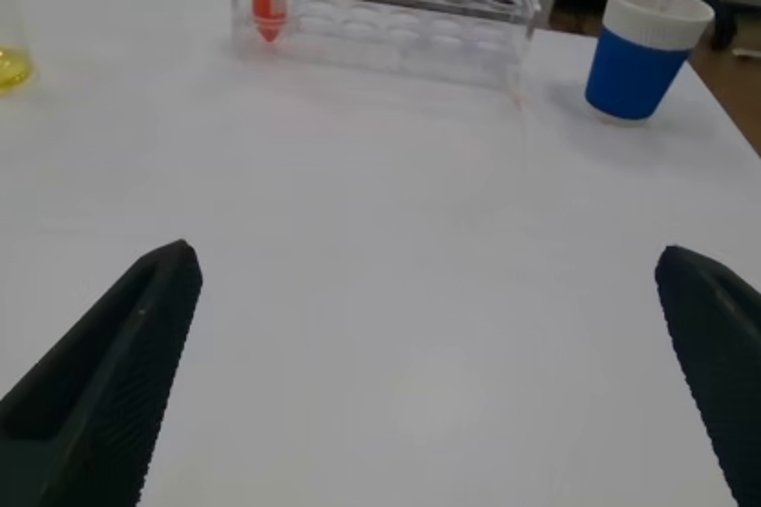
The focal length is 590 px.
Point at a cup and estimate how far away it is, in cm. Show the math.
Position in the image: (657, 19)
Endpoints: (598, 43), (684, 63)
Span in pixels = √((684 - 598)² + (63 - 43)²) = 88 px
Real span ≈ 6.5 cm
Distance = focal length · real span / span in pixels = 590 · 6.5 / 88 = 43.6 cm
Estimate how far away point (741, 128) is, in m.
2.183
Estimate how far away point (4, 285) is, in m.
0.290
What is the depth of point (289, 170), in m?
0.388
